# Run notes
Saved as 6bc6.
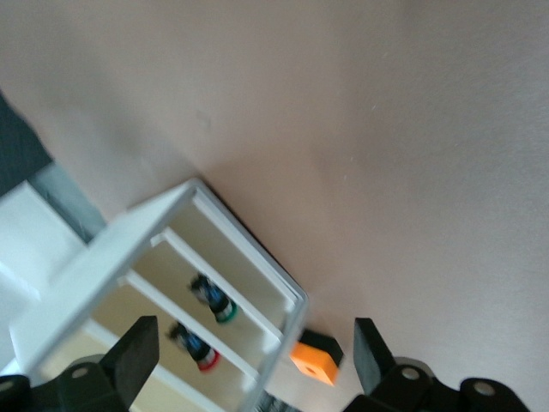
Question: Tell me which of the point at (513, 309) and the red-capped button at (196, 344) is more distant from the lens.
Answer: My answer is the red-capped button at (196, 344).

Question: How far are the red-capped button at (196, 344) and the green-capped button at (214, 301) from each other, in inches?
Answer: About 2.5 in apart.

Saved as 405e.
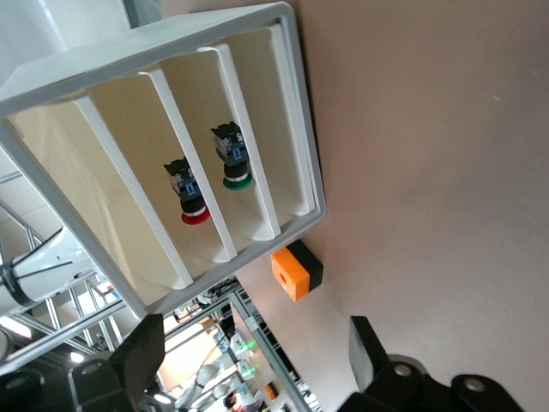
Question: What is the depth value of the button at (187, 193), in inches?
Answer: Estimated at 15.2 in.

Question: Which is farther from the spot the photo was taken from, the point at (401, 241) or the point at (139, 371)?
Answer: The farther one is the point at (401, 241).

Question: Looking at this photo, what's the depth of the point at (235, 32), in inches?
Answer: That's 12.4 in.

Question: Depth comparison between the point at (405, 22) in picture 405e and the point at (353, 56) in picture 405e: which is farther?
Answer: That would be the point at (353, 56) in picture 405e.

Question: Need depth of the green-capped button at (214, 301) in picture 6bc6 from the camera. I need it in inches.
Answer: I'd estimate 18.8 in.

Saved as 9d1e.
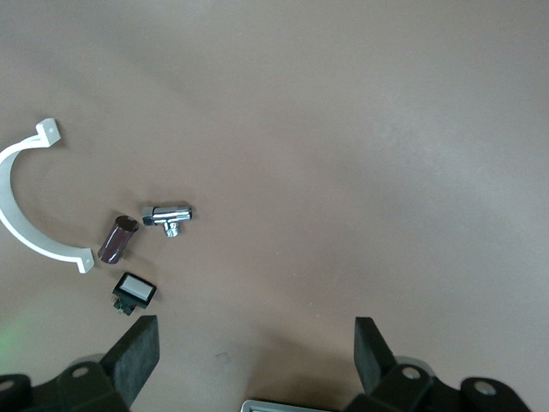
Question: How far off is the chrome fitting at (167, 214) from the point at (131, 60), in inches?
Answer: I get 6.9 in.

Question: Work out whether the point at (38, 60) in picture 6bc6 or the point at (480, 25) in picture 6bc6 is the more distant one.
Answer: The point at (38, 60) in picture 6bc6 lies farther out.

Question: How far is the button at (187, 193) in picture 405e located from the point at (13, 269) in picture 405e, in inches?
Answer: Just about 22.4 in.

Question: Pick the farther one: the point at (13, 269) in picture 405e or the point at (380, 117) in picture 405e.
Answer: The point at (13, 269) in picture 405e is more distant.

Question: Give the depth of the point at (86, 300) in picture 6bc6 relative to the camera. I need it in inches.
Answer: 14.0 in.

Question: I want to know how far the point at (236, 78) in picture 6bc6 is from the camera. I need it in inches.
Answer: Roughly 12.5 in.

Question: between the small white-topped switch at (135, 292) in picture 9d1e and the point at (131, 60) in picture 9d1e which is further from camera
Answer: The small white-topped switch at (135, 292) in picture 9d1e is farther.

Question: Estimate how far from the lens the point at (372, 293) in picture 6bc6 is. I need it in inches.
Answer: Somewhere near 18.2 in.

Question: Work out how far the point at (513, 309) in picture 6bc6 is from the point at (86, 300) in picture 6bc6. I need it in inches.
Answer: My estimate is 17.9 in.

